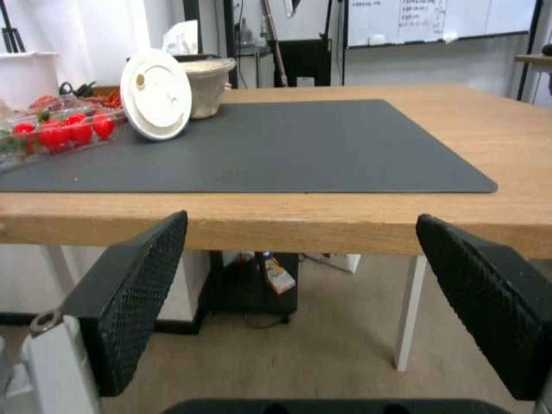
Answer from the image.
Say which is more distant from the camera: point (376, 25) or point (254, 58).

Point (376, 25)

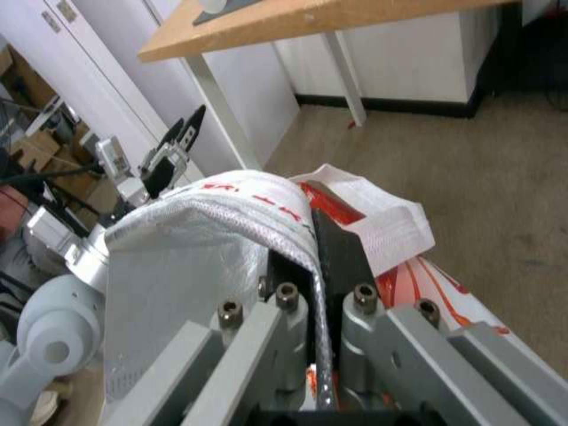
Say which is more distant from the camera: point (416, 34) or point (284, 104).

Point (284, 104)

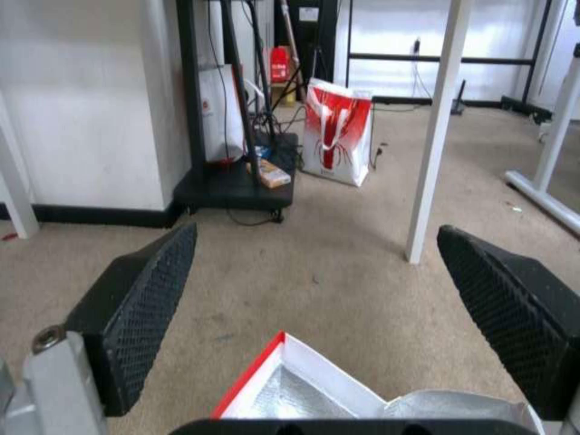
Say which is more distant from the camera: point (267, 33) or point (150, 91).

Point (267, 33)

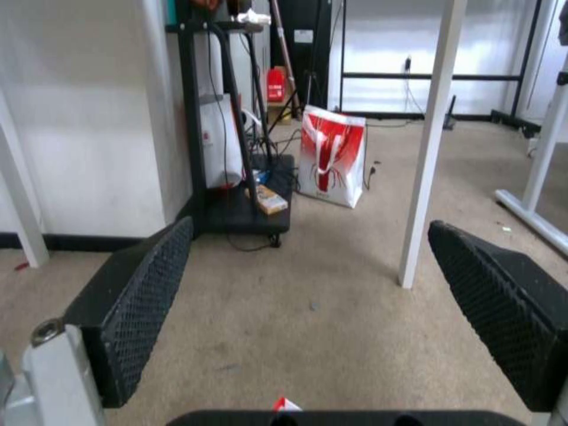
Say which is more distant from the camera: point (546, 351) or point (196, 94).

Point (196, 94)

